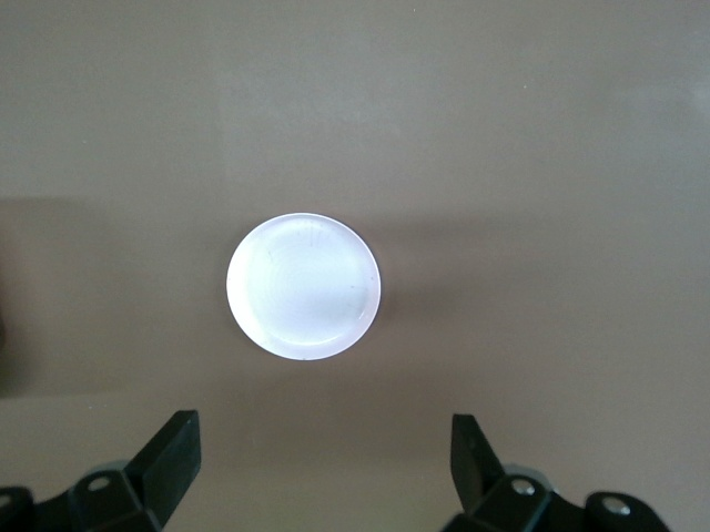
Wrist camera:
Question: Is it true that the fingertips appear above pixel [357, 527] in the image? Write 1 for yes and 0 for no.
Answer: 1

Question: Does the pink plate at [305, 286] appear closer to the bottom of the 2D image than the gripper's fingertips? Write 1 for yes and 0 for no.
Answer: 0

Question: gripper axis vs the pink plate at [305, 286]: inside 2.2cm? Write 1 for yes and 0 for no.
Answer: 0

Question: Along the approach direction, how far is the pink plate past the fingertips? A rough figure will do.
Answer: 37cm

